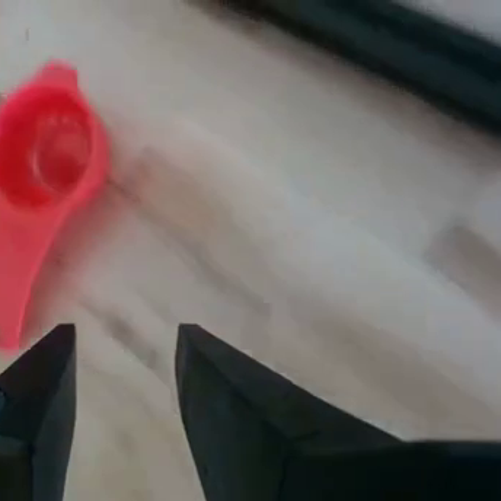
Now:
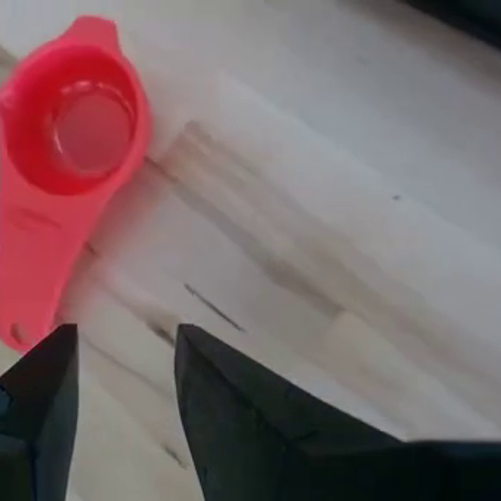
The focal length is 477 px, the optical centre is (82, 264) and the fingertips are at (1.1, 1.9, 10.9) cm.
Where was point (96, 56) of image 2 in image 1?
[61, 95]
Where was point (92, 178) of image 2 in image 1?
[60, 196]
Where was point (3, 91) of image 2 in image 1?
out of view
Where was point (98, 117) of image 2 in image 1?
[64, 145]
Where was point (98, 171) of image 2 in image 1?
[64, 190]
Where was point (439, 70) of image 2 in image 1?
[351, 105]
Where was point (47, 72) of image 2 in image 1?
[22, 105]
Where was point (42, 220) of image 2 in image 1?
[16, 233]
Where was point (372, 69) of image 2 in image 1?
[296, 105]
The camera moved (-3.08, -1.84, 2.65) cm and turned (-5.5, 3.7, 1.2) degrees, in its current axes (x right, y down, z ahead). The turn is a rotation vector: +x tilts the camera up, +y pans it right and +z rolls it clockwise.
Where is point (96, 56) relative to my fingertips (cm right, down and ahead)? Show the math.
Match in image 1: (61, 95)
Lens distortion: small
Corrected for the turn = (61, 95) rotated by (5.5, -3.7, -1.2) degrees = (24, 41)
Disparity in x = 24 - 96 = -72 px
Pixels from centre = 24 - 82 = -58 px
Depth = (focal length · move right - pixels from centre · move ahead) / disparity = (477 · (-3.08) - (-58) · 2.65) / (-72) = (-1469.16 - (-153.7)) / (-72) = -1315.46 / (-72) = 18.3 cm
Right of the camera = (x - centre x) · depth / focal length = (96 - 82) · 18.3 / 477 = 0.5 cm
Down from the camera = (y - centre y) · depth / focal length = (56 - 264) · 18.3 / 477 = -8.0 cm
From the fingertips = (right, down, depth) - fingertips = (0.5, -8.0, 18.3) - (1.1, 1.9, 10.9) = (-0.6, -9.9, 7.4) cm
If I closed now, would that point be between the fingertips? no
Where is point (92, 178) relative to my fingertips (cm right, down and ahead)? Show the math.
Match in image 1: (60, 196)
Lens distortion: small
Corrected for the turn = (60, 196) rotated by (5.5, -3.7, -1.2) degrees = (26, 149)
Disparity in x = 26 - 92 = -66 px
Pixels from centre = 26 - 82 = -56 px
Depth = (focal length · move right - pixels from centre · move ahead) / disparity = (477 · (-3.08) - (-56) · 2.65) / (-66) = (-1469.16 - (-148.4)) / (-66) = -1320.76 / (-66) = 20.0 cm
Right of the camera = (x - centre x) · depth / focal length = (92 - 82) · 20.0 / 477 = 0.4 cm
Down from the camera = (y - centre y) · depth / focal length = (178 - 264) · 20.0 / 477 = -3.6 cm
From the fingertips = (right, down, depth) - fingertips = (0.4, -3.6, 20.0) - (1.1, 1.9, 10.9) = (-0.7, -5.5, 9.1) cm
If I closed now, would that point be between the fingertips? no
